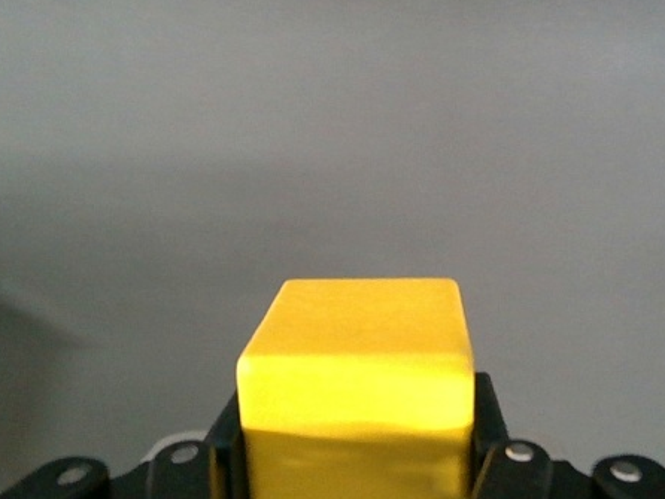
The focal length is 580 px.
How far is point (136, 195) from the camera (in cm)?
51.4
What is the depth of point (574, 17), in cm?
44.7
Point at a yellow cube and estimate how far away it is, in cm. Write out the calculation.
Pixel: (354, 426)
Edge pixels: (239, 414), (474, 414)
Size in pixels = 474 − 239 = 235 px
Physical size ≈ 4.9 cm
Distance = focal length × physical size / size in pixels = 580 × 4.9 / 235 = 12.1 cm
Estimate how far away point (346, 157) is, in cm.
49.1
